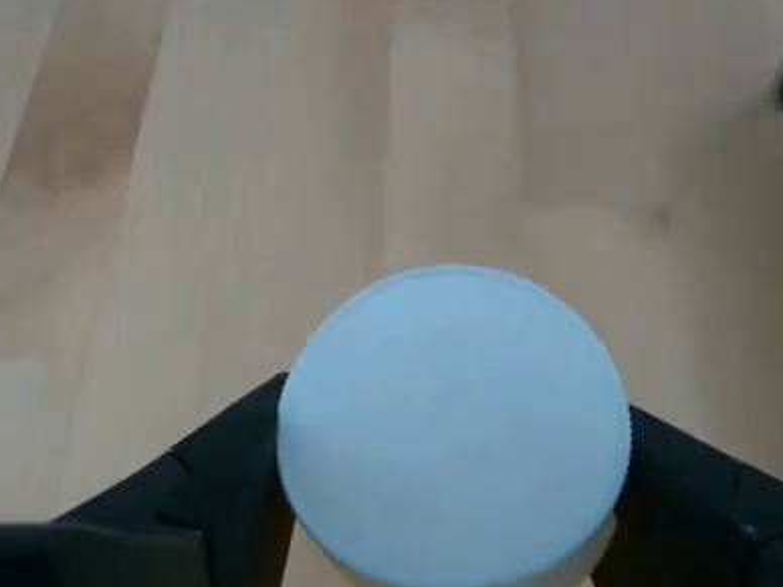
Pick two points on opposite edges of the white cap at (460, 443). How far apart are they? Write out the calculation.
Physical size ≈ 4.3 cm
Opposite edges: (277, 443), (630, 443)
Apparent size = 630 − 277 = 353 px
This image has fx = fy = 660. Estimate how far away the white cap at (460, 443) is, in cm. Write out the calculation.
Depth = focal length × physical size ÷ apparent size = 660 × 4.3 ÷ 353 = 8.0 cm
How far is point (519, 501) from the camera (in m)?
0.076
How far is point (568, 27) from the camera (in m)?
0.252
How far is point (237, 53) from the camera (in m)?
0.256
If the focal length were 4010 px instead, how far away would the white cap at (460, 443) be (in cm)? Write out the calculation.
Depth = focal length × physical size ÷ apparent size = 4010 × 4.3 ÷ 353 = 48.8 cm
